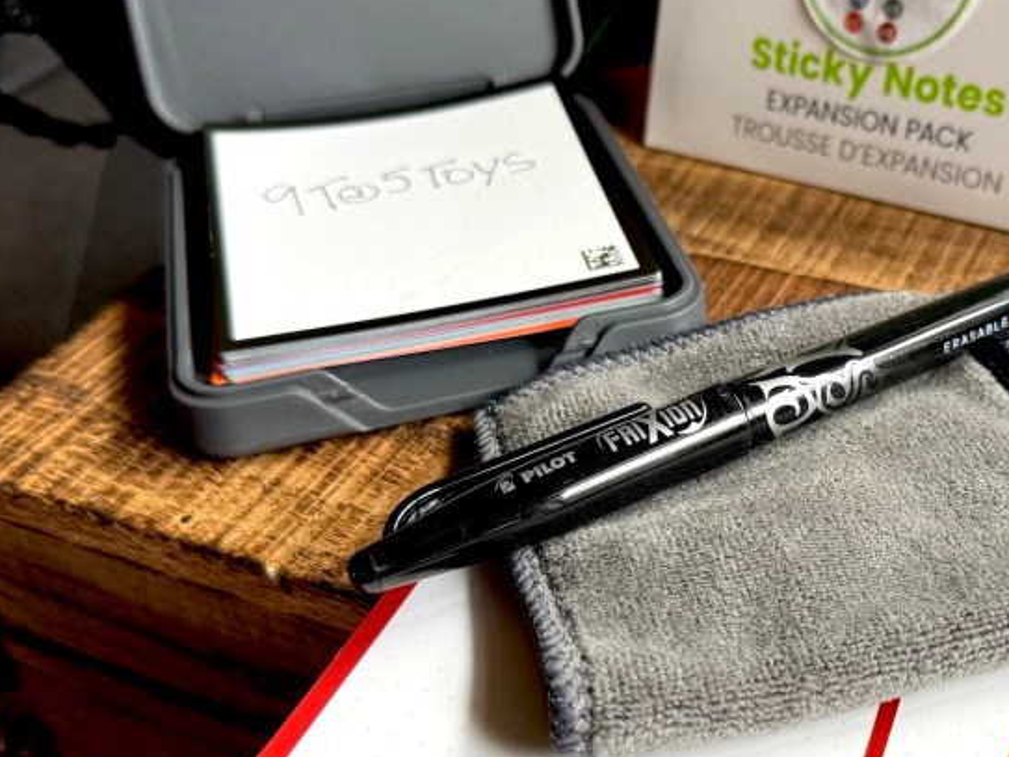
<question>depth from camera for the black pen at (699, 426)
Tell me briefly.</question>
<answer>Depth: 11.4 in.</answer>
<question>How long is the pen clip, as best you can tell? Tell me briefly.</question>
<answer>close to 1.9 in</answer>
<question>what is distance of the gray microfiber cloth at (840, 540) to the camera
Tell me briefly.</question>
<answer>Roughly 11.1 in from the viewpoint.</answer>
